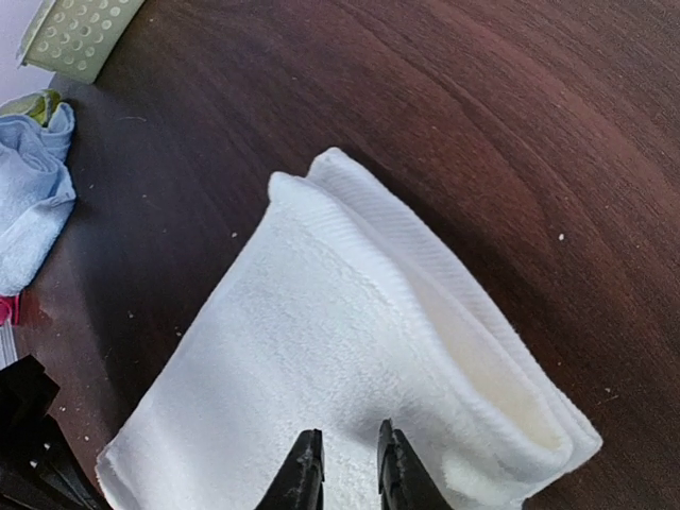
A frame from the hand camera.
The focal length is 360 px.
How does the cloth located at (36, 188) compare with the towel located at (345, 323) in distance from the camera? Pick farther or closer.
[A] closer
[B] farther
[B] farther
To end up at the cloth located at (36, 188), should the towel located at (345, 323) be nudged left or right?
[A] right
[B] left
[B] left
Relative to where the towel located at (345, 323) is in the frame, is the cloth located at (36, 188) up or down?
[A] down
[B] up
[B] up
